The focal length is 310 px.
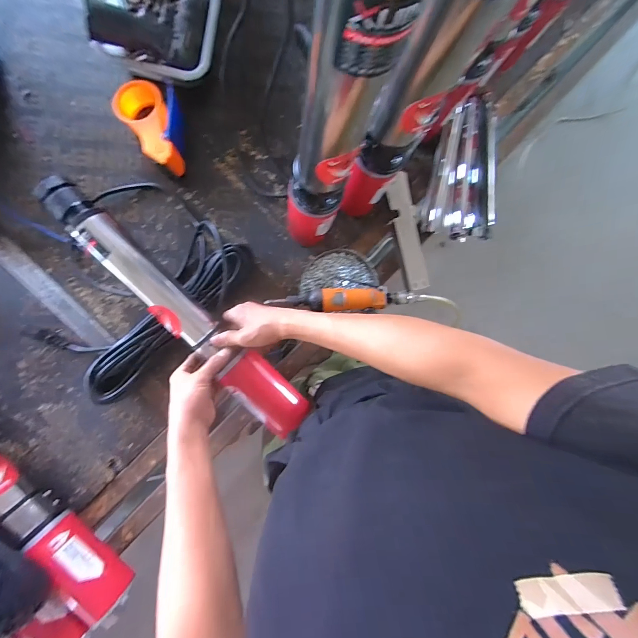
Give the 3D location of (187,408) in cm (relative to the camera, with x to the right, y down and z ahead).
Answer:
(-18.3, 12.4, 43.6)

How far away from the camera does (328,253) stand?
0.59 metres

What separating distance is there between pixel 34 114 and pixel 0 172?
122mm

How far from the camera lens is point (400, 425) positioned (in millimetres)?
335

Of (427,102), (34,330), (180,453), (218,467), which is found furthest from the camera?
(218,467)

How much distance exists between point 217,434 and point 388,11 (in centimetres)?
60.7

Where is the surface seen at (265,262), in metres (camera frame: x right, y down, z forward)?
(-0.101, -0.108, 0.594)

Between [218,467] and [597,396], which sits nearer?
[597,396]

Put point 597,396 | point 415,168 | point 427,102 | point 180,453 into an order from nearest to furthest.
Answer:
point 597,396 → point 427,102 → point 180,453 → point 415,168

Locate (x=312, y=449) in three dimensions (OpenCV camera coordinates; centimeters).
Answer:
(-0.8, 16.1, 38.6)

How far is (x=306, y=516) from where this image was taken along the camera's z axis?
1.004 feet

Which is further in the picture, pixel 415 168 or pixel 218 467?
pixel 218 467

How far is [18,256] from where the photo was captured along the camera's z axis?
0.54 metres

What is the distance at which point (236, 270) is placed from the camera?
54.4 cm

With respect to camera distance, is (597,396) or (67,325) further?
(67,325)

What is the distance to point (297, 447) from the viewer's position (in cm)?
41.4

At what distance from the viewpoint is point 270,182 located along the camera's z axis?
1.980ft

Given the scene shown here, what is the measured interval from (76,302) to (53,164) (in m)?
0.26

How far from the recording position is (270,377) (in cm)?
53.9

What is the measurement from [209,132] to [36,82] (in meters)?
0.30

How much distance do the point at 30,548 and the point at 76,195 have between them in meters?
0.54

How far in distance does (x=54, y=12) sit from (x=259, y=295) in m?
0.63

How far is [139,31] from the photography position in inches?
20.27
